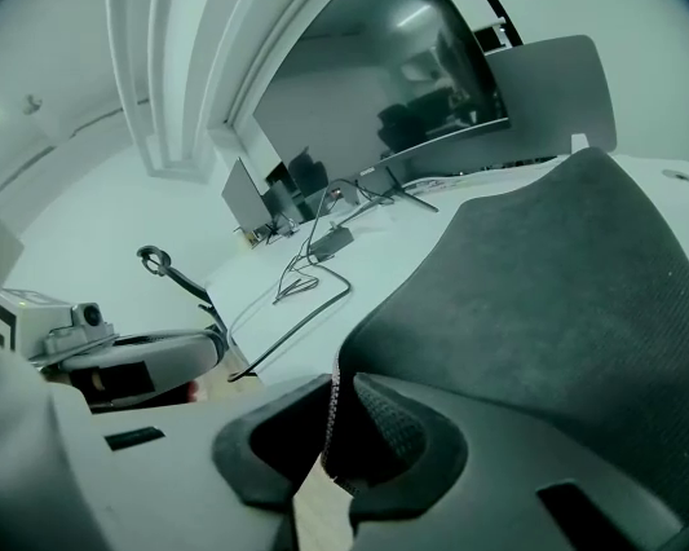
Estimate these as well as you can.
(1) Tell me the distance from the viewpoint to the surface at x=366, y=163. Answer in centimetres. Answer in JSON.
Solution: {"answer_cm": 42.5}
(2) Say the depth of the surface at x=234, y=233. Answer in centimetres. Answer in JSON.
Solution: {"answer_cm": 143.2}
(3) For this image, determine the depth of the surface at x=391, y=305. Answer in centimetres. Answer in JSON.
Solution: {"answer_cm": 17.8}
